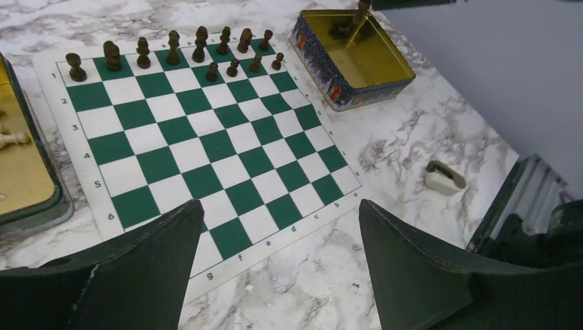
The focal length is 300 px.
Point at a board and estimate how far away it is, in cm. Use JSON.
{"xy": [174, 137], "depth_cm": 36.0}
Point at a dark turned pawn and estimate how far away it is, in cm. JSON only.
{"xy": [264, 46], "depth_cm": 48.1}
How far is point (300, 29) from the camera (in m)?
0.487
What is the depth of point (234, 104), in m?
0.417
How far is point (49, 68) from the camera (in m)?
0.342
